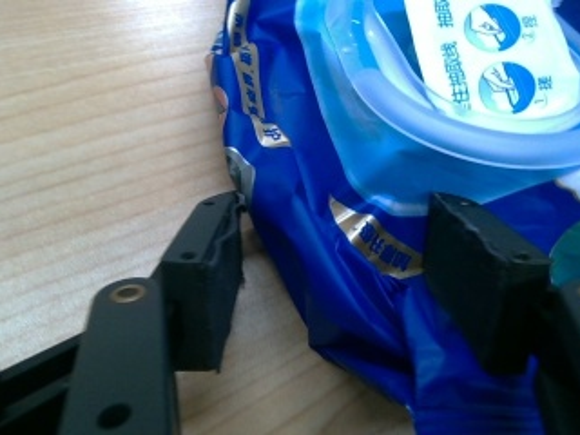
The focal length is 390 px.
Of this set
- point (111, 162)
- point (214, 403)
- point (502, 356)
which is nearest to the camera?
point (502, 356)

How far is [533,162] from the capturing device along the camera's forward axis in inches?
3.23

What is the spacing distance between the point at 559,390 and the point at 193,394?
0.248ft

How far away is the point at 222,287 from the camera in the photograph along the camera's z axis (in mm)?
78

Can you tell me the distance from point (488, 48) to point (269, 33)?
0.05 meters

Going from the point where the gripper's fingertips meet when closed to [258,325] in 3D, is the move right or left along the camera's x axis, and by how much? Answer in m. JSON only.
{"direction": "left", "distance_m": 0.020}

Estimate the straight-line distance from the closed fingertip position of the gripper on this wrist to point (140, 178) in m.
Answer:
0.06

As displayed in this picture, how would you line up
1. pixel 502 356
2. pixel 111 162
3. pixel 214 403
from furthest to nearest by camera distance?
pixel 111 162
pixel 214 403
pixel 502 356

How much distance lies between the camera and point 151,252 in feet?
0.35

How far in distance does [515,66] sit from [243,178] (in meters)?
0.07

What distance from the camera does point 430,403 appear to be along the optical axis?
76 mm

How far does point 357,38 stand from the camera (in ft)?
0.29

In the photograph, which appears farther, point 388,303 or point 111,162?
point 111,162

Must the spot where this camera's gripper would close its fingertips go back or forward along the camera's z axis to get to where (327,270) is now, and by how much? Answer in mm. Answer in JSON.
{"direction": "back", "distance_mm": 29}

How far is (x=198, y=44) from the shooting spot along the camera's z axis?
0.14 m

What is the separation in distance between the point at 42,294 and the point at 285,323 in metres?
0.06

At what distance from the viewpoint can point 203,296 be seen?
0.229ft

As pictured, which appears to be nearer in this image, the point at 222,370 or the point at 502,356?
the point at 502,356

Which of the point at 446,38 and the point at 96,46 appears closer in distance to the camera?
the point at 446,38

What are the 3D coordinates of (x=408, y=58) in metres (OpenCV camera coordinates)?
(0.028, -0.037, 0.091)

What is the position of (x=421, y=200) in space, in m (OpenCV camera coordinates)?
(0.030, -0.004, 0.090)

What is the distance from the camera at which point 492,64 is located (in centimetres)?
8.9

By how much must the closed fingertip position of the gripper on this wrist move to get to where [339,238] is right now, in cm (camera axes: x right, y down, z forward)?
(0.0, 0.3, -2.5)

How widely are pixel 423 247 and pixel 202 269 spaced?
0.173 feet

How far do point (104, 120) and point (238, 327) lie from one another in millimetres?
77

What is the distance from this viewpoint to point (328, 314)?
0.269 feet

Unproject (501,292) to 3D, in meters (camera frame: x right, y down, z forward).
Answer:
(0.037, 0.013, 0.069)
